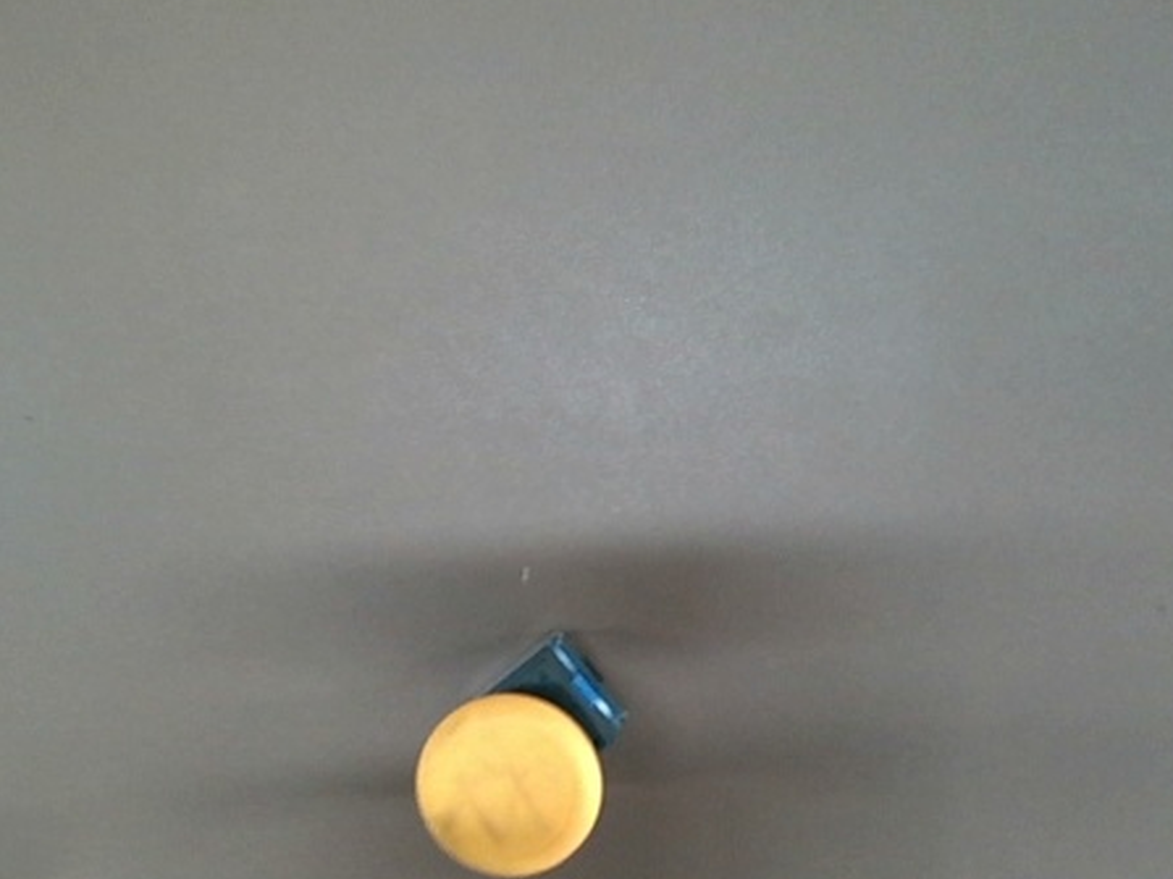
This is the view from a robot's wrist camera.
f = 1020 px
Distance of the yellow button from the lens? Tell me briefly. Depth: 21.0 centimetres.
the yellow button broader than 9 centimetres No.
